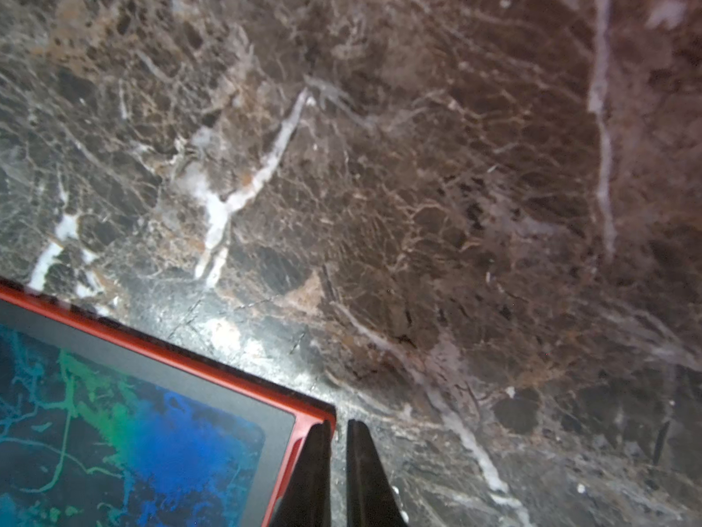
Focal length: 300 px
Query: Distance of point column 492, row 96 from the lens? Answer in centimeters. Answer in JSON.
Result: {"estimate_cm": 9.2}
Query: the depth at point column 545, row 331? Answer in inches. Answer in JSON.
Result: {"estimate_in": 4.1}
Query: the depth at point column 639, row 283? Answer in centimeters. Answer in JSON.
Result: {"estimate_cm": 9.9}
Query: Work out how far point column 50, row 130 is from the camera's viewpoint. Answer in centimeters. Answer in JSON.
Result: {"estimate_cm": 9.9}
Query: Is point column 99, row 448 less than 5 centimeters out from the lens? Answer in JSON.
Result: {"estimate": false}
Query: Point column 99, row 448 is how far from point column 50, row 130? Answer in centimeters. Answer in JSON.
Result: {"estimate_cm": 11.7}
